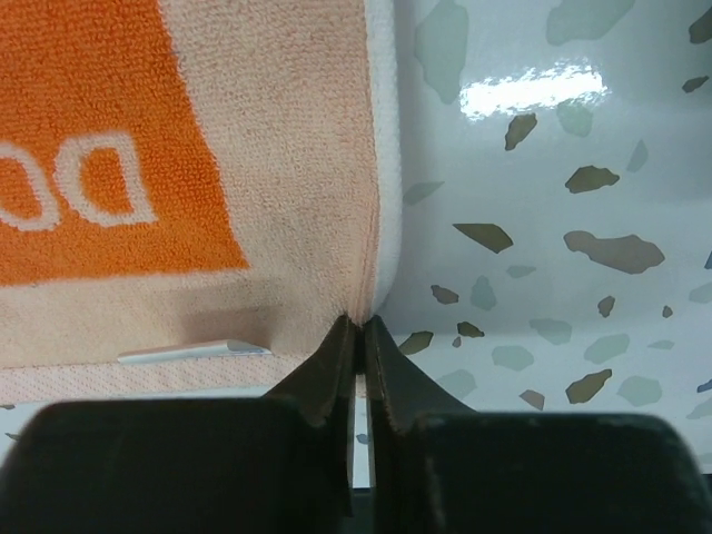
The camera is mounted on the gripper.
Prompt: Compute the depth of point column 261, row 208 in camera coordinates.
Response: Around 12.3 cm.

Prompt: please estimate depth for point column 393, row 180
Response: Around 11.6 cm.

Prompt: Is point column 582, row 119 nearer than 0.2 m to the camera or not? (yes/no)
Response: Yes.

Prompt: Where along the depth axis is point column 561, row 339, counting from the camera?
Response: Around 15.1 cm.

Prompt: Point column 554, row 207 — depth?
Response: Around 12.3 cm.

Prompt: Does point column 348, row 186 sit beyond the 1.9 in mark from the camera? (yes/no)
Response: Yes.

